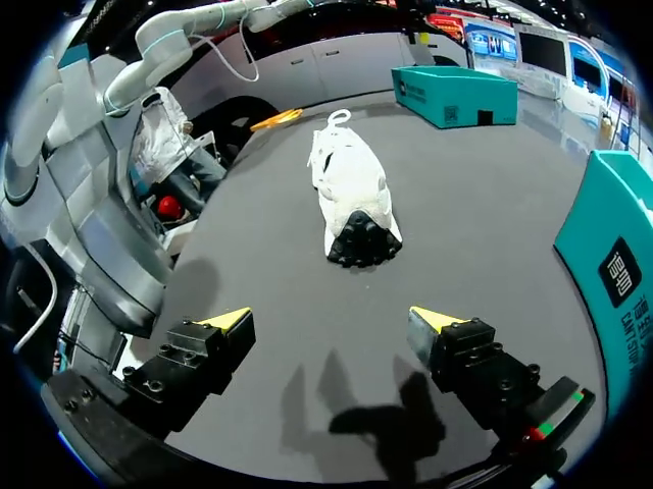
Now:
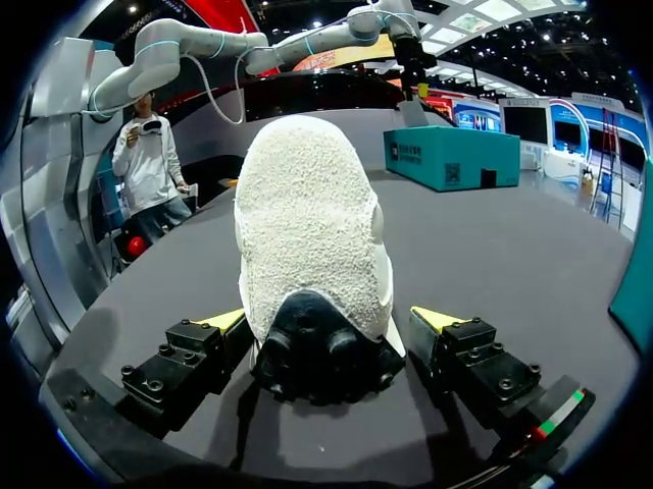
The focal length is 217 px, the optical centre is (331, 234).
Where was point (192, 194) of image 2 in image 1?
[208, 141]
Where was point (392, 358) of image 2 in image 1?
[394, 244]
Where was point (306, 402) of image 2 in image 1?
[356, 271]
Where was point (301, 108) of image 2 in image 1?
[302, 40]
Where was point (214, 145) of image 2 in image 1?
[221, 90]
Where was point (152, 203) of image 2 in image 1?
[177, 163]
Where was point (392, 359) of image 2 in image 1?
[394, 244]
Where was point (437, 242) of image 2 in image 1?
[430, 177]
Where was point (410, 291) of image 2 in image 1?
[408, 210]
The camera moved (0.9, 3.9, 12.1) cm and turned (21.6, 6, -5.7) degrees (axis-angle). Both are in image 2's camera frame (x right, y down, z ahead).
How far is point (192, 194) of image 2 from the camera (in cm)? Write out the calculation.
Same point in image 1: (208, 141)
Lens distortion: too large to triangulate
Estimated depth ≈ 196.7 cm
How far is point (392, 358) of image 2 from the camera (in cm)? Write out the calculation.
Same point in image 1: (394, 244)
Lens distortion: too large to triangulate
Estimated depth ≈ 9.3 cm
